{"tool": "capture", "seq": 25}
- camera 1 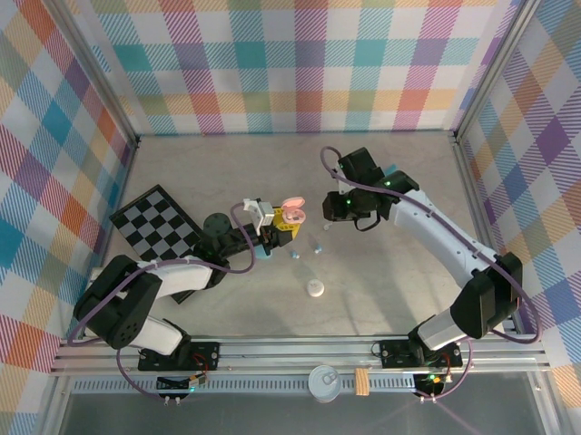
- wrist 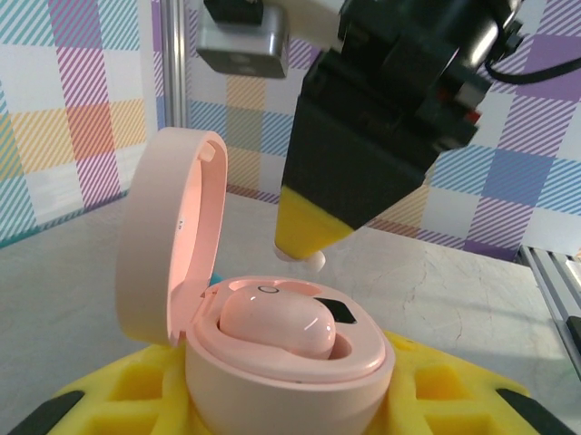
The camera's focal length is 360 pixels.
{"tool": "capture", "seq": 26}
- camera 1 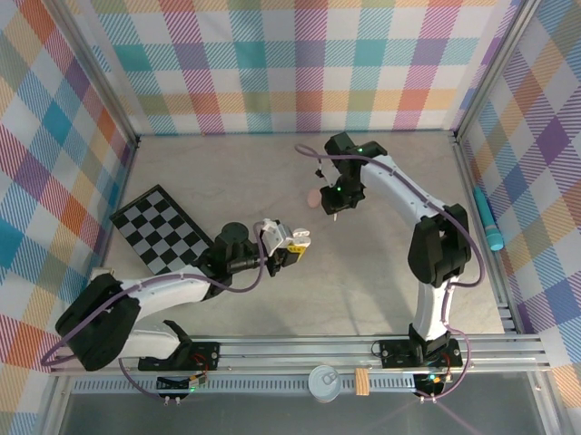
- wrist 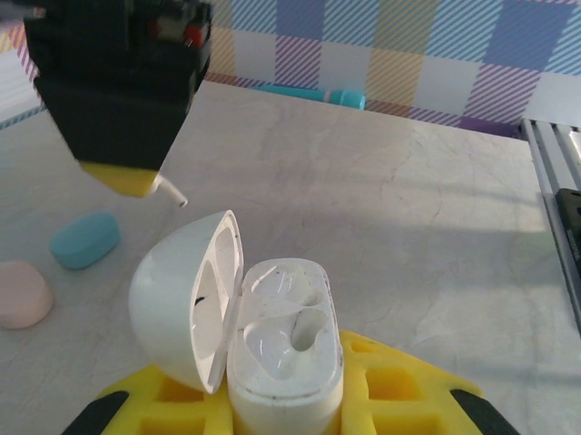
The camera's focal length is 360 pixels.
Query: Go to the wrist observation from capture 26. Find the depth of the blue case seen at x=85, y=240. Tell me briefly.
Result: Its depth is about 30.7 centimetres.
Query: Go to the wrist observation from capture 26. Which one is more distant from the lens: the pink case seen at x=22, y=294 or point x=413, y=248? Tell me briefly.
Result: Point x=413, y=248 is more distant.
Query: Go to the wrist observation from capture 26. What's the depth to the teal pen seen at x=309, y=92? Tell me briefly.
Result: 66.2 centimetres from the camera.
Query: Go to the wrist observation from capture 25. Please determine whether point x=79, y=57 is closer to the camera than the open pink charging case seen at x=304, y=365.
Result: No
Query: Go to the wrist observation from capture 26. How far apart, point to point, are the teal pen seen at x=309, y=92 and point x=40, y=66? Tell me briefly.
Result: Roughly 57.0 centimetres.
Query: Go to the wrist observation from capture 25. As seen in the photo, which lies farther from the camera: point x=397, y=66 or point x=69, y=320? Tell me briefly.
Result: Point x=69, y=320 is farther.
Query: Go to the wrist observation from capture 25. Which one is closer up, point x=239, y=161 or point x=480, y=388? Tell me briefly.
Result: Point x=480, y=388 is the nearer one.
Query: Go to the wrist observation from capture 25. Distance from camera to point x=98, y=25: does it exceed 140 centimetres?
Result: No
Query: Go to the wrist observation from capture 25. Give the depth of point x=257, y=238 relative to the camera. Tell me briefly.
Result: It's 57.7 centimetres away.
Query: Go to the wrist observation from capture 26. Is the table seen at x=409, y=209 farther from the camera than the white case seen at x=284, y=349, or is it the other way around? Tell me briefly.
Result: I think the table.
